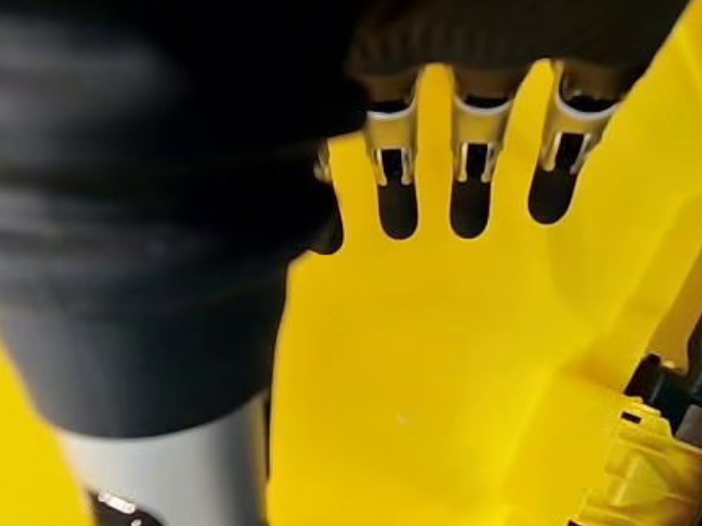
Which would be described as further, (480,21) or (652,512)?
(652,512)

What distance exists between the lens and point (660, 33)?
0.074 metres

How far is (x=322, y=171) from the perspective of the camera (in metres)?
0.073

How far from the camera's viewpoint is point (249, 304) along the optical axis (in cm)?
6.3

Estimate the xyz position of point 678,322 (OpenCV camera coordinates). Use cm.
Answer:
(15.4, 2.8, 23.1)

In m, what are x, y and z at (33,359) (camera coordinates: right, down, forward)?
(-0.039, 0.012, 0.064)

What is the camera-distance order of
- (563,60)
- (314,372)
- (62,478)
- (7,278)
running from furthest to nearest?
(314,372), (62,478), (563,60), (7,278)

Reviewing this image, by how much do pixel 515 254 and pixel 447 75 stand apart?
75 mm

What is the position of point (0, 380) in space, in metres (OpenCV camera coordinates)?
(-0.107, 0.036, 0.157)

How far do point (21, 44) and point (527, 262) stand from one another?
197 mm

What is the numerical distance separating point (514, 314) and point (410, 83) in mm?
124

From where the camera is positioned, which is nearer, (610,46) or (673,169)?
(610,46)

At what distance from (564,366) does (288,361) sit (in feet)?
0.422

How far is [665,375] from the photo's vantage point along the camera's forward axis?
22.4 cm

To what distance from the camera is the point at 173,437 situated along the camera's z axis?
0.064 m

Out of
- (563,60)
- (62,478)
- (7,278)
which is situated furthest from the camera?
(62,478)

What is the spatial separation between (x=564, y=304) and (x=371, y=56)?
0.188 m

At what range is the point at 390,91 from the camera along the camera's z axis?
0.132 meters

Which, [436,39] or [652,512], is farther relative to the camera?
[652,512]

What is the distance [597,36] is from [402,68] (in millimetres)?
26

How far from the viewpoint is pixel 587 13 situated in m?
0.066

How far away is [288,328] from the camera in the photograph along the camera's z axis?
19.2 cm

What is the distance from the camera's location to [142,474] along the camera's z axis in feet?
0.216
